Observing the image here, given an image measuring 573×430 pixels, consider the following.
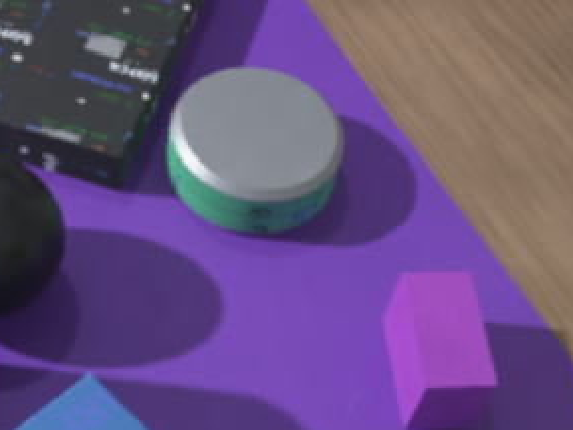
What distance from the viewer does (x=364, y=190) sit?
2.025ft

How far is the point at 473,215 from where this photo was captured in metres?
0.620

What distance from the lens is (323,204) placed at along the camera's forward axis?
60.2cm

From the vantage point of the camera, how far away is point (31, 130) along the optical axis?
0.573 meters

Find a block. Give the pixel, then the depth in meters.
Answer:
[438,350], 0.519 meters

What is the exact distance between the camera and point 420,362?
0.514 meters

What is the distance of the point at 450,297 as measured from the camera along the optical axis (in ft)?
1.760

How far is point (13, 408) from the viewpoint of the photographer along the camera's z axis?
517 millimetres
